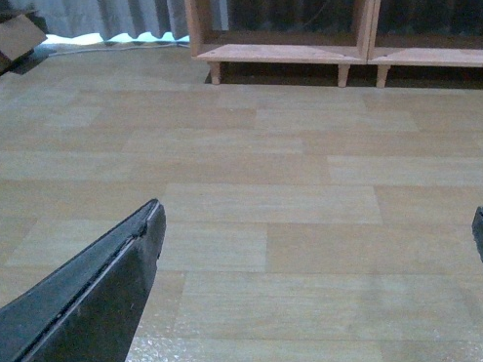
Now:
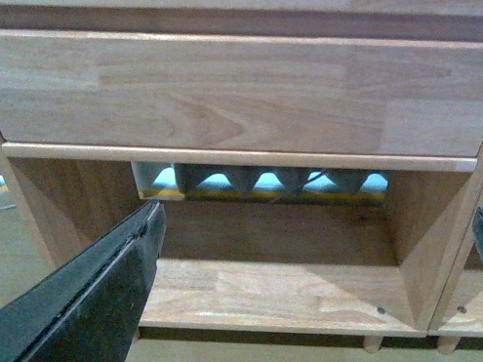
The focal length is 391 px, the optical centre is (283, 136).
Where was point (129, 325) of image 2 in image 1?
on the gripper
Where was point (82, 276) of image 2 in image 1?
on the gripper
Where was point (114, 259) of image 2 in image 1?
on the gripper
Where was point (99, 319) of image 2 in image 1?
on the gripper
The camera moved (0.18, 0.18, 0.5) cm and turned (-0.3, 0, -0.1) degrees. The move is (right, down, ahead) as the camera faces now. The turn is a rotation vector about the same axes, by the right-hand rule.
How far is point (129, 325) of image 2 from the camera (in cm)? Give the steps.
Match in image 1: it moves with the camera, so can't triangulate
Estimated depth ≈ 8.4 cm
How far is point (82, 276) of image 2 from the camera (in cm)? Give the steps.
Match in image 1: it moves with the camera, so can't triangulate
Estimated depth ≈ 7.1 cm
